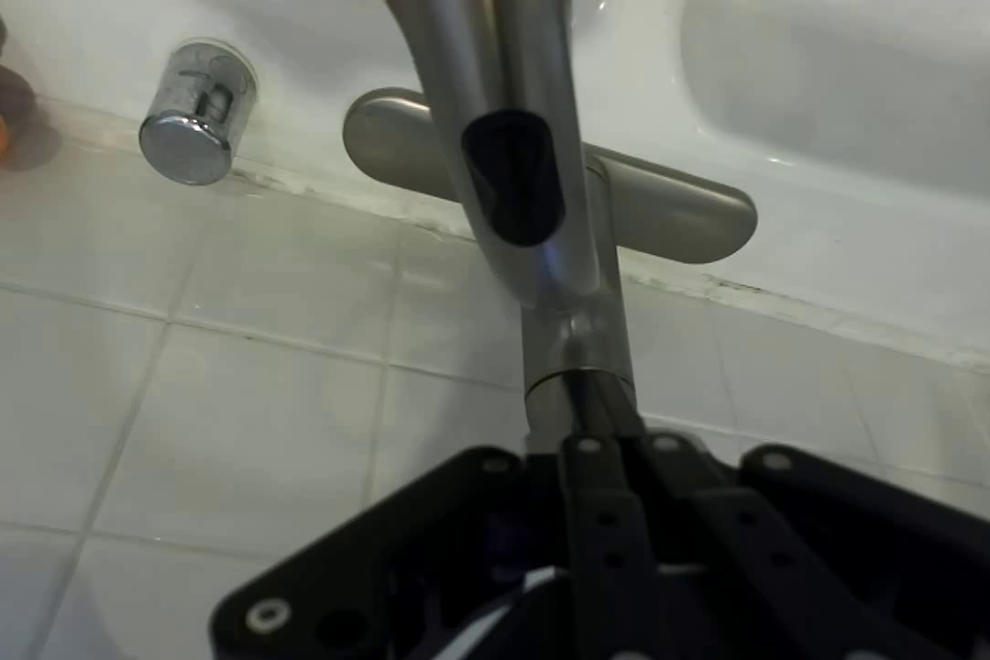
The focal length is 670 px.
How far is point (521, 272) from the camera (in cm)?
18.5
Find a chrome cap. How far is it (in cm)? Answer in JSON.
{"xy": [198, 111], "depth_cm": 30.4}
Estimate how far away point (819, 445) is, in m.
0.43
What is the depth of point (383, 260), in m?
0.40
